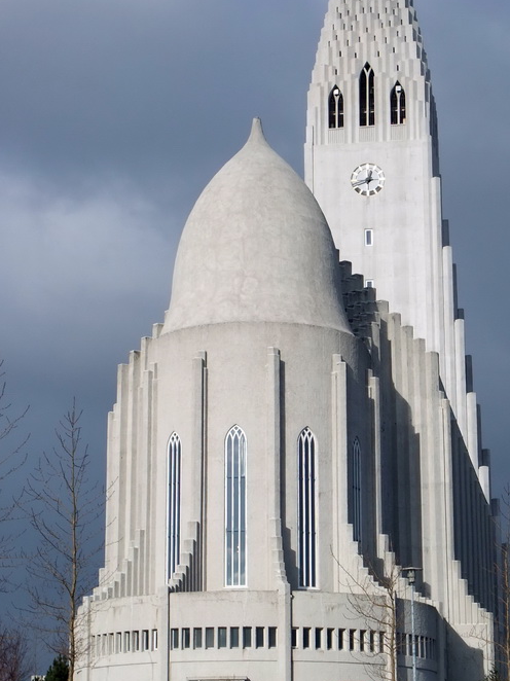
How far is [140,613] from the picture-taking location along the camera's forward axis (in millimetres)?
54617

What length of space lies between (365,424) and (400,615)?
311 inches

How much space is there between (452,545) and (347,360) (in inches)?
415

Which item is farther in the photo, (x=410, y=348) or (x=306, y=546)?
(x=410, y=348)

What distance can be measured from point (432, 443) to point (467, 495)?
17.8 feet

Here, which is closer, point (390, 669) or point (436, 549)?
point (390, 669)

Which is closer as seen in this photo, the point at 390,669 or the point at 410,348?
the point at 390,669

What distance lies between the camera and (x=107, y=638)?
185 feet

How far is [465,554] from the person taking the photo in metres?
67.8

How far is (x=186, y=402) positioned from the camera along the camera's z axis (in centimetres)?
5771

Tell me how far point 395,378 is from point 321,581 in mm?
13582

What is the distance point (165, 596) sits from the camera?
176ft

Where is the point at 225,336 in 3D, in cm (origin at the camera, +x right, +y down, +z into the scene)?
(-113, -14, 5807)

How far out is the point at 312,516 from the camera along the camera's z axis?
5651cm

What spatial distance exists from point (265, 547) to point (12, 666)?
15.6 m

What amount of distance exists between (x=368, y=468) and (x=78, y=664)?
1394cm

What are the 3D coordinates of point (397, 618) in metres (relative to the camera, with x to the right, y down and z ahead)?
(5.25, 10.25, 55.50)

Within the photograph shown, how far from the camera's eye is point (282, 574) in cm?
5381

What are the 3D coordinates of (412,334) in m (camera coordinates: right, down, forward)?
(7.06, -0.25, 67.09)

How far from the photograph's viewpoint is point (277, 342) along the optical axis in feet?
189

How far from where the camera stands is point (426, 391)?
66637mm
